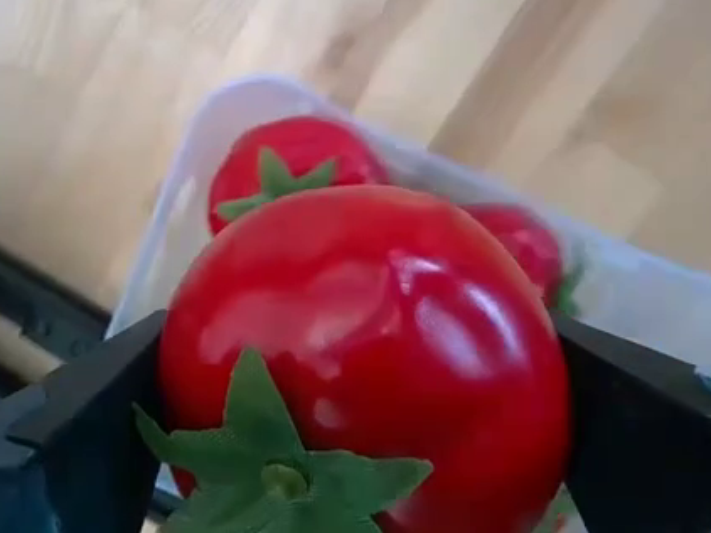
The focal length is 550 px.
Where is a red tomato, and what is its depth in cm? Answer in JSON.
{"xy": [358, 280], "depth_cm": 7.3}
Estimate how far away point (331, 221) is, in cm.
8.0
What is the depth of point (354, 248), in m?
0.076
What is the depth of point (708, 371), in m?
0.252
